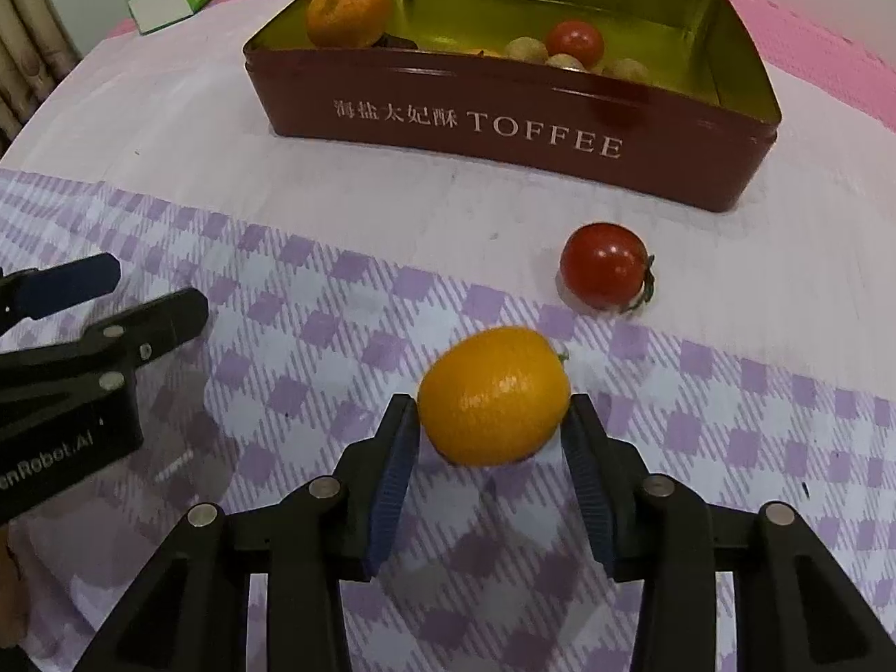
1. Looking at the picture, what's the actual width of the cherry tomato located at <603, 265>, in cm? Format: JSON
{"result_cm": 3.0}
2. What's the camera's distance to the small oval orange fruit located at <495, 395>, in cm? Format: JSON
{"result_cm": 9.8}
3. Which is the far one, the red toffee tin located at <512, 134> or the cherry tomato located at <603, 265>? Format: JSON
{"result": "red toffee tin"}
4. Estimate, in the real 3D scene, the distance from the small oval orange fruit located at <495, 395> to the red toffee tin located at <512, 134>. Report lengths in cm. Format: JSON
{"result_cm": 10.5}
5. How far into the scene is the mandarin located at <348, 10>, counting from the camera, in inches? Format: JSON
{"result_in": 5.6}
